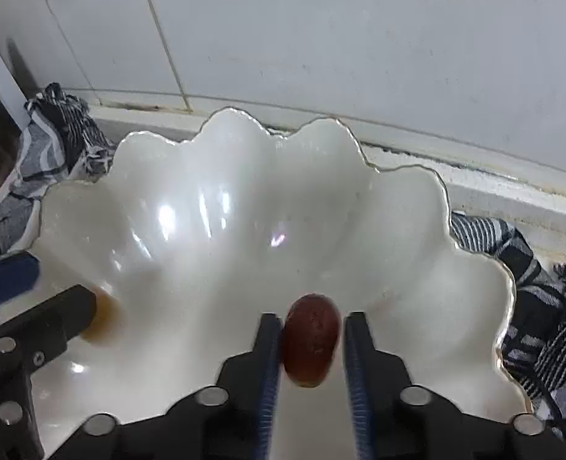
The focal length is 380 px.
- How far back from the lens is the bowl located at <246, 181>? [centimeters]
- 22.6cm.
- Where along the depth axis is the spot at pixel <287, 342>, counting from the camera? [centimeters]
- 11.5cm.
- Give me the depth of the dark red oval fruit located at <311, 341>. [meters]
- 0.113m.
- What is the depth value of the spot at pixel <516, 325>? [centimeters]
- 17.4cm.
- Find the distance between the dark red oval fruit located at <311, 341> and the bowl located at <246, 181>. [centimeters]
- 13.3cm.
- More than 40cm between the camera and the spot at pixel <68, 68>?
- Nope.
